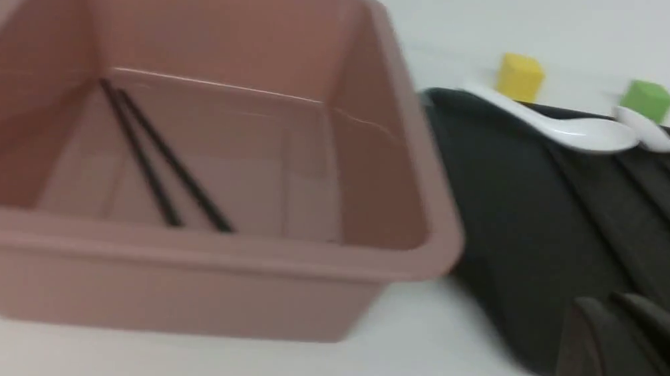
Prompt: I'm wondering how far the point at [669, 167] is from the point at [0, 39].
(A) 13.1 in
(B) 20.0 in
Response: B

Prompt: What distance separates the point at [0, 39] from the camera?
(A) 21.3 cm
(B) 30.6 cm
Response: B

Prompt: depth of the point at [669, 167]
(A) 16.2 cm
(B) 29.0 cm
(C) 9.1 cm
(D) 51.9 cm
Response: D

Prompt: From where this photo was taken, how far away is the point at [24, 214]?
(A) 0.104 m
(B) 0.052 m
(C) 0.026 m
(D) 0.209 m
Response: D

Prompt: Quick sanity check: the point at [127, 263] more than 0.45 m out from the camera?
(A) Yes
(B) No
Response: B

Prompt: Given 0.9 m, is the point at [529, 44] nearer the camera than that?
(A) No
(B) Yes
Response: B

